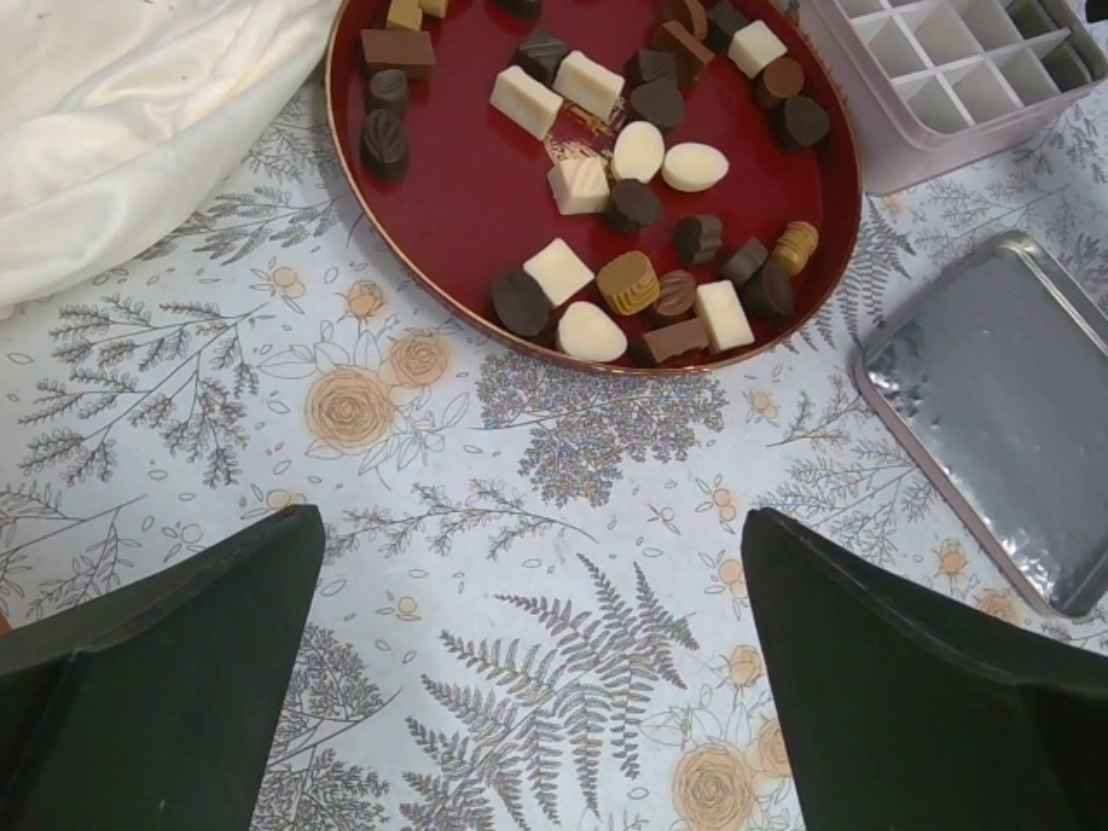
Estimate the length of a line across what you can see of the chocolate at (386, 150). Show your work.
True size ≈ 3.6 cm
Opposite edges: (386, 109), (386, 179)
Apparent size = 179 − 109 = 70 px
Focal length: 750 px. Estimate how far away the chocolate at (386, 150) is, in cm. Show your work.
Distance = focal length × true size ÷ apparent size = 750 × 3.6 ÷ 70 = 38.6 cm
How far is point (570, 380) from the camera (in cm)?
37.2
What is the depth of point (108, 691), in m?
0.08
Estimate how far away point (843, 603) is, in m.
0.10
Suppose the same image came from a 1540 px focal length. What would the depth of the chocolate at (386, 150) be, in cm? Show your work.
Distance = focal length × true size ÷ apparent size = 1540 × 3.6 ÷ 70 = 79.2 cm
